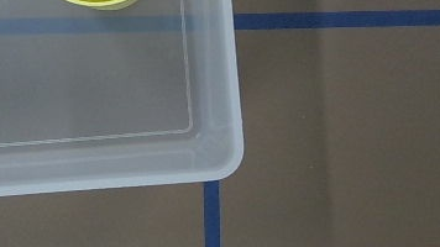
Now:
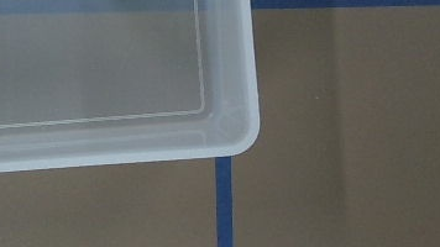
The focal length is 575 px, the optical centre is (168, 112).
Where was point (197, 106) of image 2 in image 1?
[185, 126]
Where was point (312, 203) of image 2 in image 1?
[299, 220]
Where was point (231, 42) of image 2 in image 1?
[217, 66]
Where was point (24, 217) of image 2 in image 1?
[13, 236]
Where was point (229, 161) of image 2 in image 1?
[216, 183]
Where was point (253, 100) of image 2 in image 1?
[238, 125]
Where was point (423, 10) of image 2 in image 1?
[407, 30]
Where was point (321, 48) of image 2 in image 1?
[308, 68]
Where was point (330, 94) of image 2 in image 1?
[316, 113]
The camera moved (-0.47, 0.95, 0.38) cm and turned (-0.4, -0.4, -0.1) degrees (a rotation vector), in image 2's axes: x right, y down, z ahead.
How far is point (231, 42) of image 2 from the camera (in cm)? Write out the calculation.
In image 1: (217, 66)
Lens distortion: small
With the camera's turn undone = (217, 66) rotated by (0.4, 0.4, 0.1) degrees = (221, 62)
Parallax in y = 62 - 42 = 20 px
Pixels from centre = 62 - 112 = -50 px
Depth = (focal length × move down - pixels from centre × move ahead) / parallax = (575 × 0.95 - (-50) × 0.38) / 20 = (546.25 - (-19)) / 20 = 565.25 / 20 = 28.3 cm
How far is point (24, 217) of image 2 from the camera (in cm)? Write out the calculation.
In image 1: (13, 236)
Lens distortion: small
With the camera's turn undone = (13, 236) rotated by (0.4, 0.4, 0.1) degrees = (17, 231)
Parallax in y = 231 - 217 = 14 px
Pixels from centre = 231 - 112 = 119 px
Depth = (focal length × move down - pixels from centre × move ahead) / parallax = (575 × 0.95 - 119 × 0.38) / 14 = (546.25 - 45.22) / 14 = 501.03 / 14 = 35.8 cm
